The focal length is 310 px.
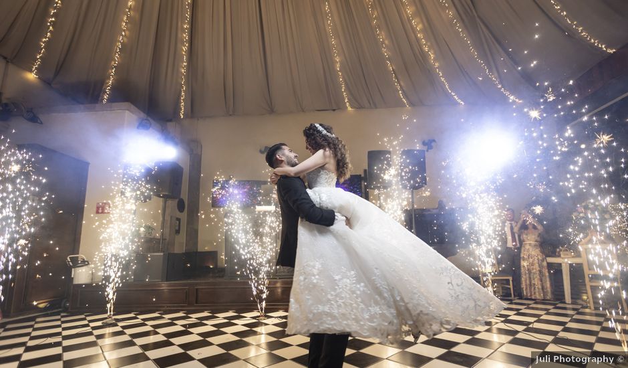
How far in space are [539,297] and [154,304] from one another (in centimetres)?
554

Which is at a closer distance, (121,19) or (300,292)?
(300,292)

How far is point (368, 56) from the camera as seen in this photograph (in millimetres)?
4801

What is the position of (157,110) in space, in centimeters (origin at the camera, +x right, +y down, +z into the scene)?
(-301, -140, 587)

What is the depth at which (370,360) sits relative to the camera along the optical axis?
213cm

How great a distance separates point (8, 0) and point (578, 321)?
23.6ft

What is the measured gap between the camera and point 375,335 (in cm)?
116

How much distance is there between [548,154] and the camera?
529 centimetres

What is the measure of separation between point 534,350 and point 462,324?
1.53 metres

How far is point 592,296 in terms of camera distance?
3.72 metres

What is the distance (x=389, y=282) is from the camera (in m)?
1.26

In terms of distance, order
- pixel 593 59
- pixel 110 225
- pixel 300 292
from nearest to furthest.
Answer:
1. pixel 300 292
2. pixel 593 59
3. pixel 110 225

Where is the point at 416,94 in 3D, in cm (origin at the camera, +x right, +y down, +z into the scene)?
(193, -168, 575)

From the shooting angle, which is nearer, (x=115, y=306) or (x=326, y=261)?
(x=326, y=261)

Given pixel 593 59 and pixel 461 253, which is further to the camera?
pixel 461 253

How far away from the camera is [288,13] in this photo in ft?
14.2

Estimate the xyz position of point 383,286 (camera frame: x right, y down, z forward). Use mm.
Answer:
(288, 421, 1263)

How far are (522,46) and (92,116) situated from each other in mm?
6405

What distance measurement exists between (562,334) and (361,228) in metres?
2.45

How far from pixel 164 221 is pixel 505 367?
521 centimetres

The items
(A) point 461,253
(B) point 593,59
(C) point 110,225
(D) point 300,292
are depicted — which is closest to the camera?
(D) point 300,292

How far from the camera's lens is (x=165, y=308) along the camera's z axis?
4.18 meters

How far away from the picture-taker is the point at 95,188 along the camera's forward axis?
4797mm
